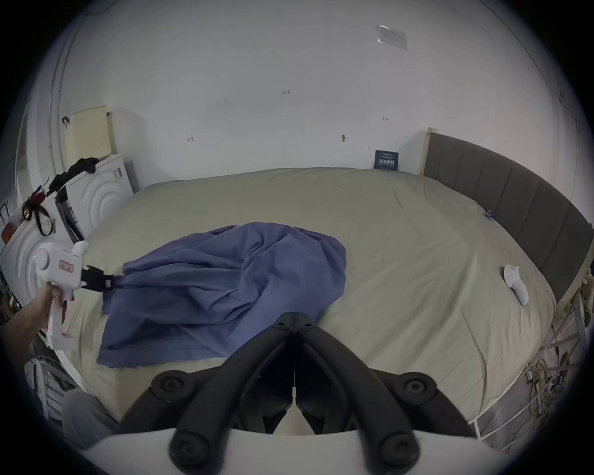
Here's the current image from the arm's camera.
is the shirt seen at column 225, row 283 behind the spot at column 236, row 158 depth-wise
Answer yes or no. No.
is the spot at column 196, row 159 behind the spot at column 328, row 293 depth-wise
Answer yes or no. Yes.
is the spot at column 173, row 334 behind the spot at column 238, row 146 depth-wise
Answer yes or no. No.
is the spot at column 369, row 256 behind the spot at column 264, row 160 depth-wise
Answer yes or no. No.
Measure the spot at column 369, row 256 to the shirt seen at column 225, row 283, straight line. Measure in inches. 11.3 in.
